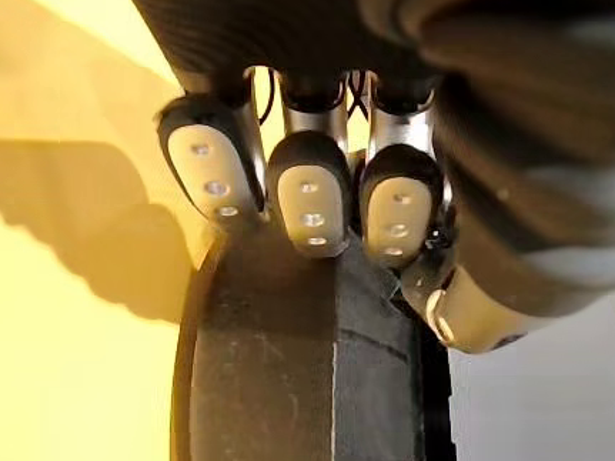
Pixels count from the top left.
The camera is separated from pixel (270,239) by 0.14 metres.
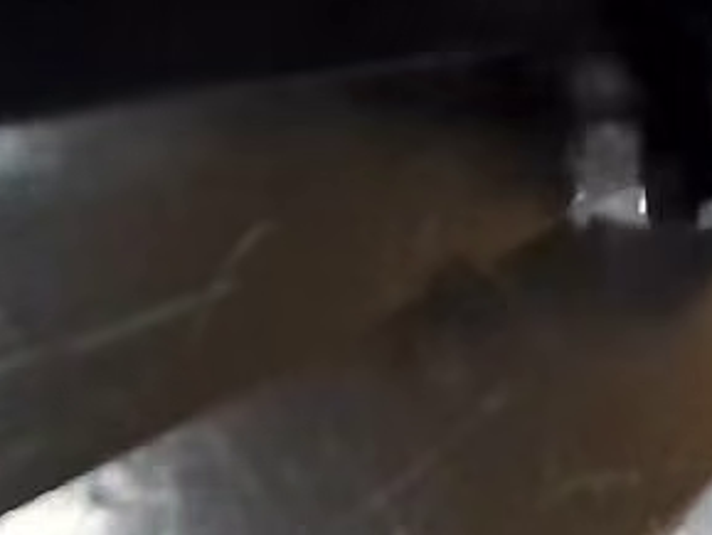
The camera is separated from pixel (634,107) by 0.09 metres.
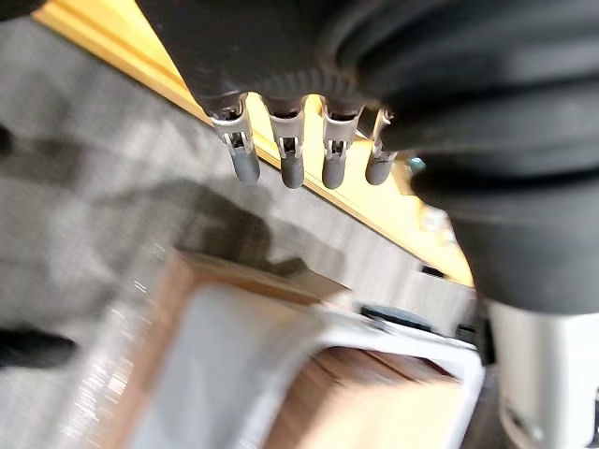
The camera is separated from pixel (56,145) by 0.45 metres.
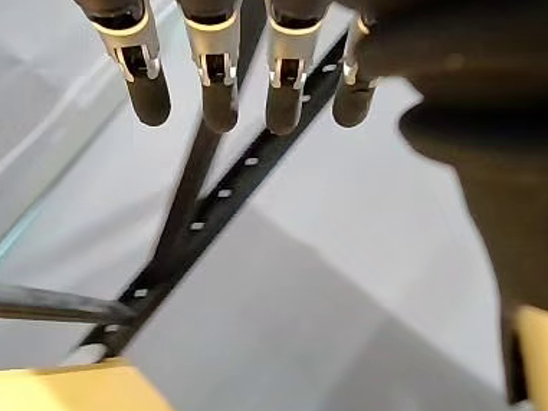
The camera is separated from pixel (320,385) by 0.75 metres.
